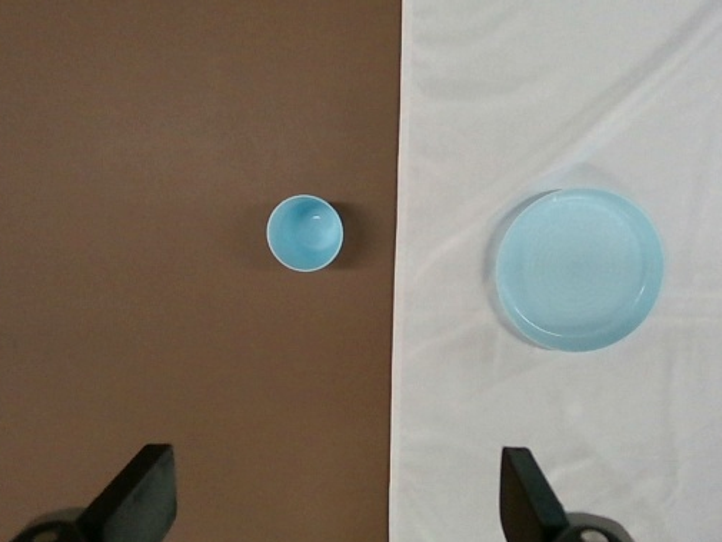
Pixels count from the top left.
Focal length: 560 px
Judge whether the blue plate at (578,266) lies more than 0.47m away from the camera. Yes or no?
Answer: yes
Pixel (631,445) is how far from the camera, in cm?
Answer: 64.8cm
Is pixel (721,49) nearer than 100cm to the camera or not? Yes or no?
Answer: yes
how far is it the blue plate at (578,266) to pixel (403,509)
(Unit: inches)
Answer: 14.2in
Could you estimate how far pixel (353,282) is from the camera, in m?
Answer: 0.643m
